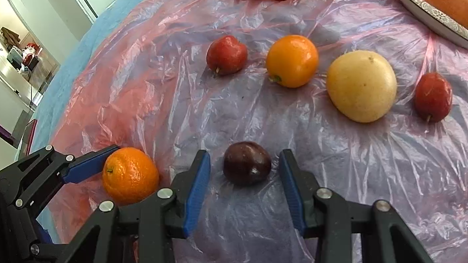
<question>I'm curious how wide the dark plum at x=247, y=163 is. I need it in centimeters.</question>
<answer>Looks like 2.8cm.</answer>
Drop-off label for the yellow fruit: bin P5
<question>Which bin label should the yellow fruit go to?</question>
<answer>The yellow fruit should go to bin P5.</answer>
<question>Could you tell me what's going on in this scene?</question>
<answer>Several round fruits or fruit-like items in red, orange, yellow and dark purple sit on a table covered with a thin plastic sheet. Black gripper parts with blue tips reach in from the bottom and left, with a dark round item between two of the tips. Part of a plate shows in the top right corner.</answer>
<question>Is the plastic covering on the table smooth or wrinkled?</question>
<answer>The plastic covering is wrinkled.</answer>
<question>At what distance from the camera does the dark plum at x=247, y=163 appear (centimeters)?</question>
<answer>Depth: 10.8cm.</answer>
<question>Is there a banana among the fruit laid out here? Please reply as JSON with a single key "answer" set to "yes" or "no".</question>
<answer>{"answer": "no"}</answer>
